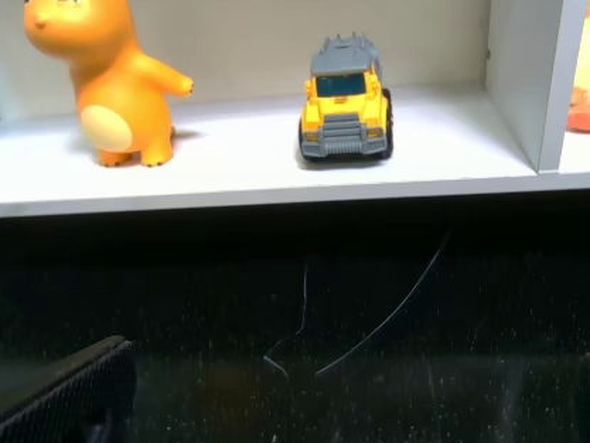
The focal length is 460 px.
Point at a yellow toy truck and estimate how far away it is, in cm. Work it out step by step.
Pixel: (345, 121)
Edges: (307, 99), (391, 99)
Size in pixels = 391 - 307 = 84 px
Physical size ≈ 5.7 cm
Depth = focal length · physical size / size in pixels = 460 · 5.7 / 84 = 31.2 cm
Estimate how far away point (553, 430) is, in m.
0.241
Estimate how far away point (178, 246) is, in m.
0.424
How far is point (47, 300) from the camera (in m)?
0.381
